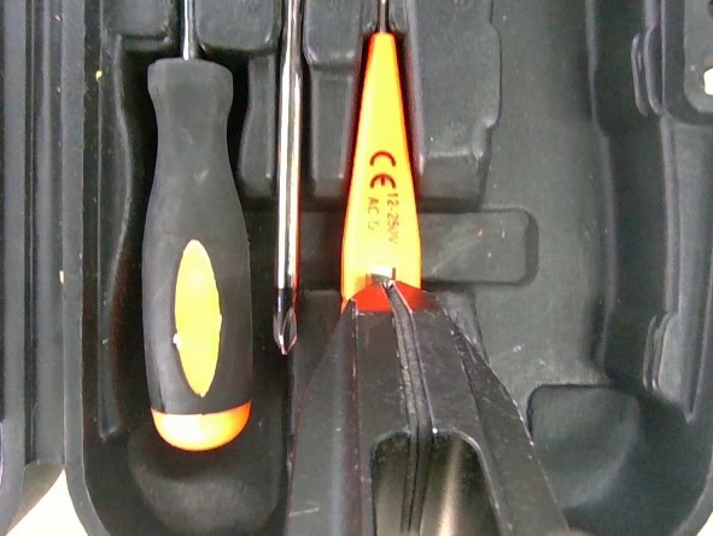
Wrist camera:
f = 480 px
<question>What's nearer the camera in this picture, the spot at pixel 419,332 or the bare steel shaft at pixel 286,187?</question>
<answer>the spot at pixel 419,332</answer>
<question>So how far away from us is the spot at pixel 109,473 in this picture?</question>
<answer>98 mm</answer>
<question>Please report the distance between the lens and the spot at pixel 208,28.</question>
<answer>101 mm</answer>
